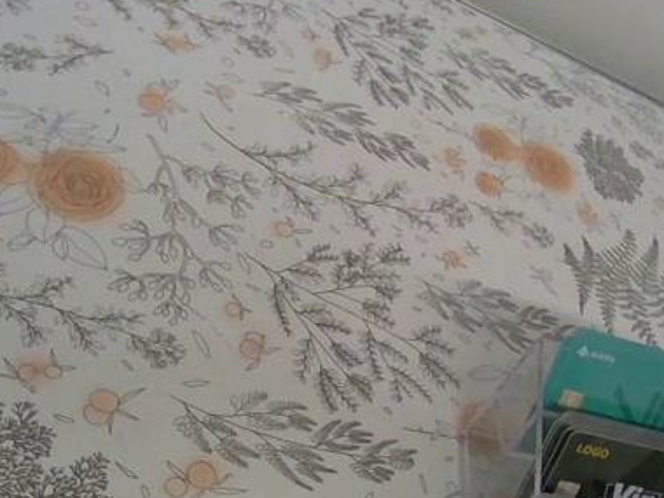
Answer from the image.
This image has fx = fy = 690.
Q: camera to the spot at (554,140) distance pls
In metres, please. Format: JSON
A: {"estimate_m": 0.477}
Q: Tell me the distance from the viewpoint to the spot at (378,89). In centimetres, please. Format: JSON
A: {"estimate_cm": 43.3}
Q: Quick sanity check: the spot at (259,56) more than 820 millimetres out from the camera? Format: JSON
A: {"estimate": false}
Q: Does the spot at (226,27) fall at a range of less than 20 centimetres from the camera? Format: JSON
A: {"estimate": false}
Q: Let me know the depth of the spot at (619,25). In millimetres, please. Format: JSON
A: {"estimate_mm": 582}
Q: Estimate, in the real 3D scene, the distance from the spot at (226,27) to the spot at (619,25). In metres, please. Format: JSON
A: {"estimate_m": 0.350}
